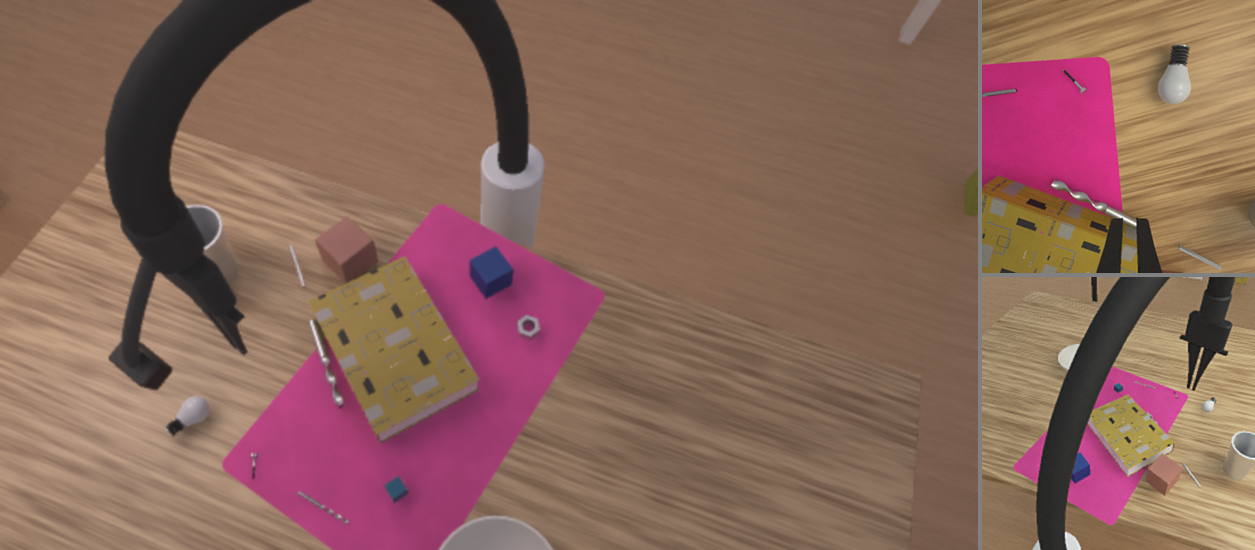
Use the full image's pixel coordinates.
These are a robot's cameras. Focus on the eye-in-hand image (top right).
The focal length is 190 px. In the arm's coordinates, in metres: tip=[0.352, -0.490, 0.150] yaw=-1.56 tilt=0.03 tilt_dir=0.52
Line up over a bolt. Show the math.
Bolt: pixel (1076, 82)
Going straight down, the gripper lands at: (1132, 152)
Error right in the image ≈ -0.055 m
Error up in the image ≈ 0.074 m
Image right, in the arm's axes = (cos(yaw), sin(yaw)) = (cos(-1.56), sin(-1.56)) = (0.011, -1.000)
Image up, in the arm's axes = (-sin(yaw), cos(yaw)) = (1.000, 0.011)
Move = error right * image right + error up * image up = -0.055 * (0.011, -1.000) + 0.074 * (1.000, 0.011) = (0.073, 0.056) m
Target = tip + move = (0.352, -0.490) + (0.073, 0.056) = (0.425, -0.434) m
Distance to move = sqrt(0.073^2 + 0.056^2) = 0.092 m
Lined up before moving (within 0.02 m)? 0.092 >= 0.02, so no
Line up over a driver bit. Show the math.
Driver bit: pixel (1200, 257)
Going straight down, the gripper lands at: (1132, 152)
Error right in the image ≈ 0.088 m
Error up in the image ≈ -0.140 m
Image right, in the arm's axes = (cos(yaw), sin(yaw)) = (cos(-1.56), sin(-1.56)) = (0.011, -1.000)
Image up, in the arm's axes = (-sin(yaw), cos(yaw)) = (1.000, 0.011)
Move = error right * image right + error up * image up = 0.088 * (0.011, -1.000) + (-0.140) * (1.000, 0.011) = (-0.139, -0.090) m
Target = tip + move = (0.352, -0.490) + (-0.139, -0.090) = (0.213, -0.580) m
Distance to move = sqrt((-0.139)^2 + (-0.090)^2) = 0.166 m
Lined up before moving (within 0.02 m)? 0.166 >= 0.02, so no
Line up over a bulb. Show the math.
Bulb: pixel (1176, 77)
Going straight down, the gripper lands at: (1132, 152)
Error right in the image ≈ 0.038 m
Error up in the image ≈ 0.080 m
Image right, in the arm's axes = (cos(yaw), sin(yaw)) = (cos(-1.56), sin(-1.56)) = (0.011, -1.000)
Image up, in the arm's axes = (-sin(yaw), cos(yaw)) = (1.000, 0.011)
Move = error right * image right + error up * image up = 0.038 * (0.011, -1.000) + 0.080 * (1.000, 0.011) = (0.080, -0.037) m
Target = tip + move = (0.352, -0.490) + (0.080, -0.037) = (0.432, -0.527) m
Distance to move = sqrt(0.080^2 + (-0.037)^2) = 0.088 m
Lined up before moving (within 0.02 m)? 0.088 >= 0.02, so no
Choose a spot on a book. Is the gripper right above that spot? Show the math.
Book: pixel (1035, 233)
Going straight down, the gripper lands at: (1132, 152)
Error right in the image ≈ -0.100 m
Error up in the image ≈ -0.079 m
Image right, in the arm's axes = (cos(yaw), sin(yaw)) = (cos(-1.56), sin(-1.56)) = (0.011, -1.000)
Image up, in the arm's axes = (-sin(yaw), cos(yaw)) = (1.000, 0.011)
Move = error right * image right + error up * image up = -0.100 * (0.011, -1.000) + (-0.079) * (1.000, 0.011) = (-0.080, 0.099) m
Target = tip + move = (0.352, -0.490) + (-0.080, 0.099) = (0.272, -0.391) m
Distance to move = sqrt((-0.080)^2 + 0.099^2) = 0.127 m
Lined up (within 0.02 m)? 0.127 >= 0.02, so no
